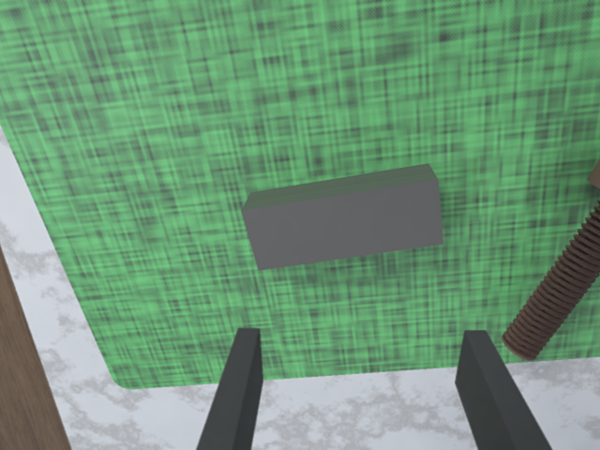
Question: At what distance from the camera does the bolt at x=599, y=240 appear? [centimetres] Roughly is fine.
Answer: 19 cm

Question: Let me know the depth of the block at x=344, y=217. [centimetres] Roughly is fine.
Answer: 20 cm

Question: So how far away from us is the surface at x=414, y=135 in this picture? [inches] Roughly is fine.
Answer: 8 in

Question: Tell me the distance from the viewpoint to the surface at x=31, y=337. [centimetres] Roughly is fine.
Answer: 131 cm

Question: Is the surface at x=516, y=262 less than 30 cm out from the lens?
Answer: yes

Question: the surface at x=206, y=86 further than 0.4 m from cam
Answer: no

